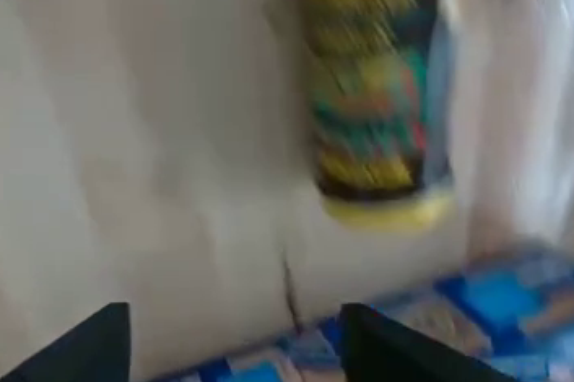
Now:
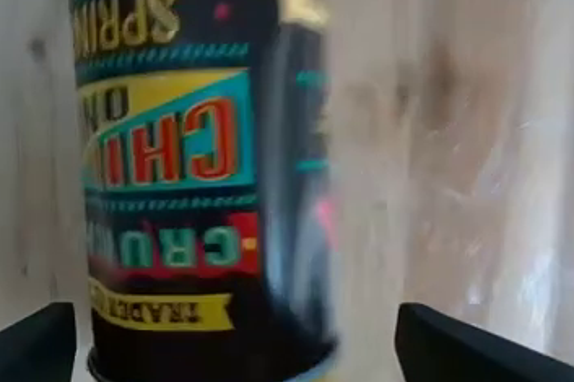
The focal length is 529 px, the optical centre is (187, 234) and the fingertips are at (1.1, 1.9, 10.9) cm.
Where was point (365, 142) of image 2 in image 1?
[463, 19]
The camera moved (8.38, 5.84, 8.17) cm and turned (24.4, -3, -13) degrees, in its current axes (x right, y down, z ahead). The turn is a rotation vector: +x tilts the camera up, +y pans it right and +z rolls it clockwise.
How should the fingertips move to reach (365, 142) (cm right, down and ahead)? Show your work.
In image 1: (463, 19)
Lens distortion: small
Without the rotation = (463, 19) rotated by (-24.4, 3, 13) degrees = (499, 318)
Shift in y = 318 - 142 = 176 px
Pixels from centre = 318 - 234 = 84 px
Depth = (focal length · move down - pixels from centre · move ahead) / shift = (529 · 5.84 - 84 · 8.17) / 176 = (3089.36 - 686.28) / 176 = 2403.08 / 176 = 13.7 cm
Right of the camera = (x - centre x) · depth / focal length = (365 - 187) · 13.7 / 529 = 4.6 cm
Down from the camera = (y - centre y) · depth / focal length = (142 - 234) · 13.7 / 529 = -2.4 cm
From the fingertips = (right, down, depth) - fingertips = (4.6, -2.4, 13.7) - (1.1, 1.9, 10.9) = (3.5, -4.3, 2.8) cm
Would closing now pinch that exact spot? no
